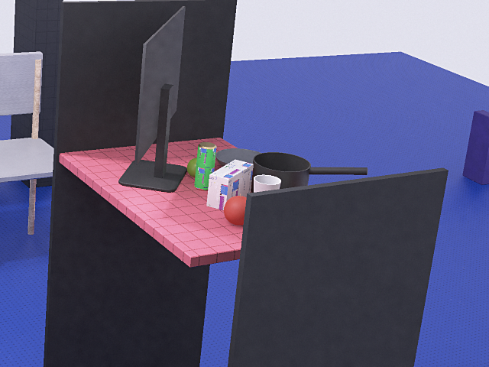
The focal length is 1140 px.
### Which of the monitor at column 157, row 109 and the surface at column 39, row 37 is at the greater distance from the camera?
surface at column 39, row 37

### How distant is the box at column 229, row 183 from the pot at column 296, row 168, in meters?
0.32

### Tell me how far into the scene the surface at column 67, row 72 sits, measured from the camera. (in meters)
3.39

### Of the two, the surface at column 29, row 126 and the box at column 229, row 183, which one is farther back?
surface at column 29, row 126

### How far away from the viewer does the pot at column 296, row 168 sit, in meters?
3.39

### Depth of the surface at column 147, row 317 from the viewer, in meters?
3.87

